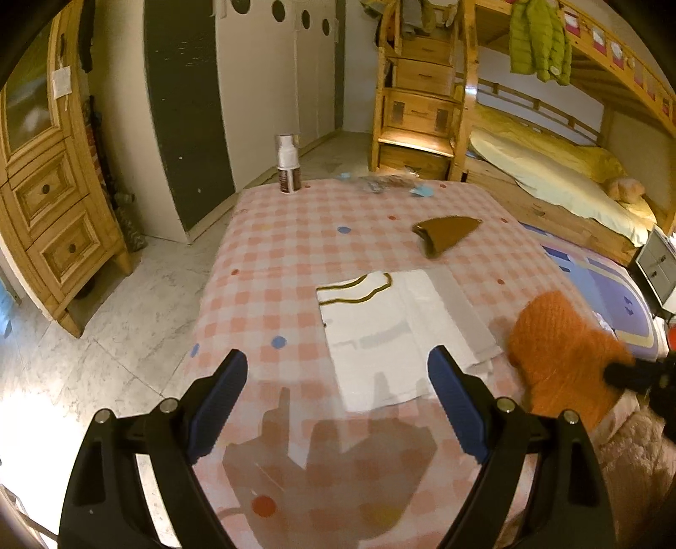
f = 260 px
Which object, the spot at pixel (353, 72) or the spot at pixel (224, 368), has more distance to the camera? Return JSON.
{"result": "spot at pixel (353, 72)"}
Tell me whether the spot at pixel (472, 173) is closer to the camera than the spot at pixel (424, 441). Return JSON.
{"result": false}
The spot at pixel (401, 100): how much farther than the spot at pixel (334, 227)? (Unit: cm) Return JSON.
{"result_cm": 95.0}
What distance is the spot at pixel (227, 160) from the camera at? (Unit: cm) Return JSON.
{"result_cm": 105.3}
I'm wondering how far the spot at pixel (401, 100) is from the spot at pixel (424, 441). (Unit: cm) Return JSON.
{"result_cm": 169.6}
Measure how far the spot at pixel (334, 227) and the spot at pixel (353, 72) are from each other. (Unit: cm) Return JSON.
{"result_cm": 265.2}
